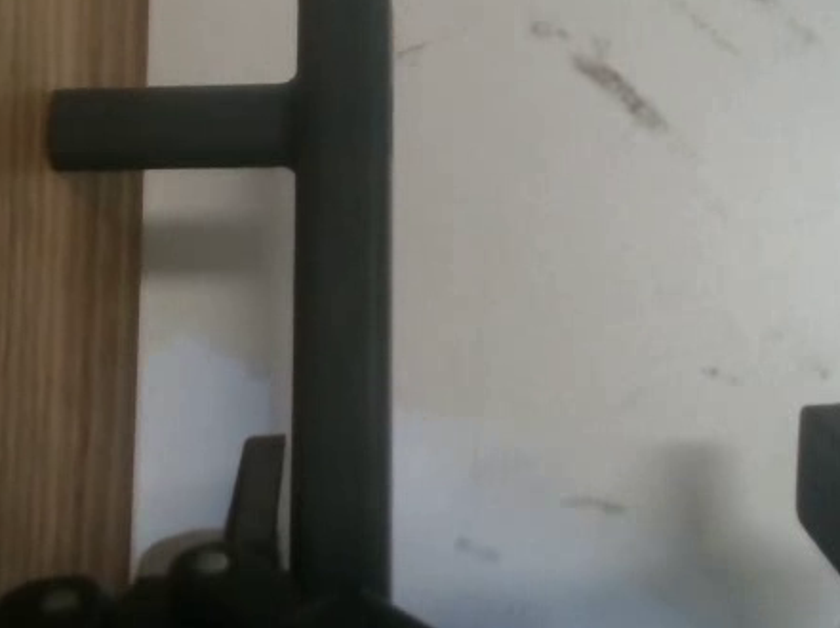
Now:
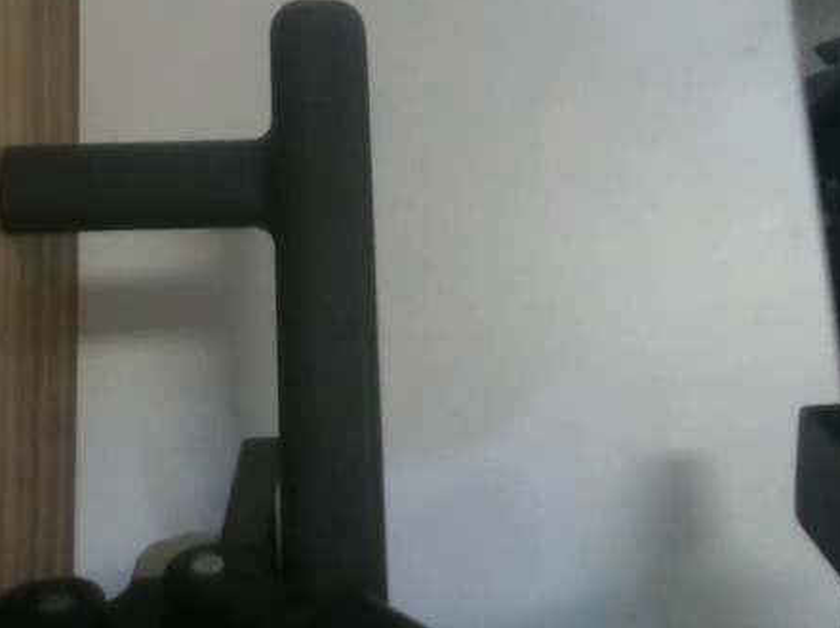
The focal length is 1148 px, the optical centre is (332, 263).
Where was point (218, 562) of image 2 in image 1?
on the gripper
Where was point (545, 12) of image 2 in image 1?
out of view
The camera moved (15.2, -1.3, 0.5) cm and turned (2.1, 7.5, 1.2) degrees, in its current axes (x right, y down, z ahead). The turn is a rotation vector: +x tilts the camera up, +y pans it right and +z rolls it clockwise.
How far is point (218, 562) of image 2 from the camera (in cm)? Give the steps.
In image 1: it moves with the camera, so can't triangulate
Estimated depth: about 12.6 cm
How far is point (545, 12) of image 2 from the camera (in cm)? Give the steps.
In image 1: out of view, so can't triangulate
Estimated depth: about 24.9 cm
